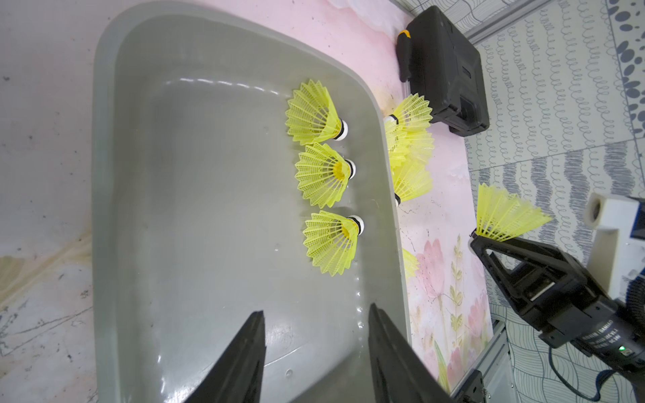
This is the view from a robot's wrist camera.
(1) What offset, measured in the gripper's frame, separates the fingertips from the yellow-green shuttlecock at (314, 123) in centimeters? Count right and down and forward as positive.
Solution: -0.3, -4.1, 20.2
